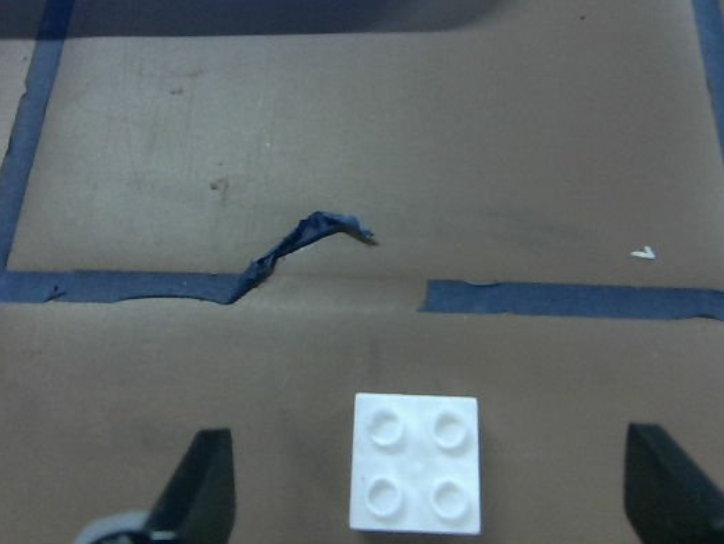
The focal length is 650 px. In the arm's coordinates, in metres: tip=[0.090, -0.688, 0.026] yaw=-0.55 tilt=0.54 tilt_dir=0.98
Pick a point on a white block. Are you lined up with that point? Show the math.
White block: pixel (417, 445)
Going straight down, the gripper lands at: (424, 444)
Gap right in the picture ≈ -0.001 m
Gap up in the picture ≈ -0.001 m
Picture right, in the arm's axes = (cos(yaw), sin(yaw)) = (cos(-0.55), sin(-0.55)) = (0.853, -0.523)
Picture up, in the arm's axes = (-sin(yaw), cos(yaw)) = (0.523, 0.853)
Move = gap right × picture right + gap up × picture up = -0.001 × (0.853, -0.523) + (-0.001) × (0.523, 0.853) = (-0.001, 0.000) m
Goal = tip + move = (0.090, -0.688) + (-0.001, 0.000) = (0.089, -0.688) m
Distance to move = √((-0.001)² + 0.000²) = 0.001 m
Lined up (within 0.02 m)? 0.001 < 0.02, so yes
